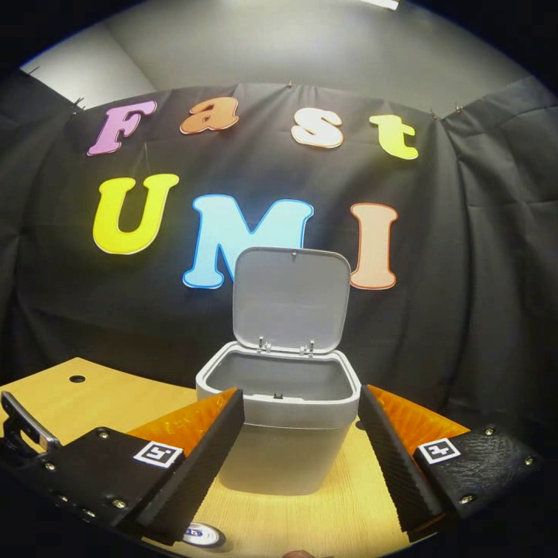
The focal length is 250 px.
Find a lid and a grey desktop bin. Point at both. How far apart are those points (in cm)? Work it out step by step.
Lid: at (293, 280), depth ≈ 38.9 cm
Grey desktop bin: at (282, 363), depth ≈ 40.2 cm
Offset in the image plane ≈ 16.1 cm
Depth offset = 40.2 - 38.9 = 1.3 cm
Distance = sqrt(offset in the image plane^2 + depth offset^2) = sqrt(16.1^2 + 1.3^2) = 16.2 cm
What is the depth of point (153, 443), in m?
0.065
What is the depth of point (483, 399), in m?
0.572
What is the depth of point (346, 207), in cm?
68.6
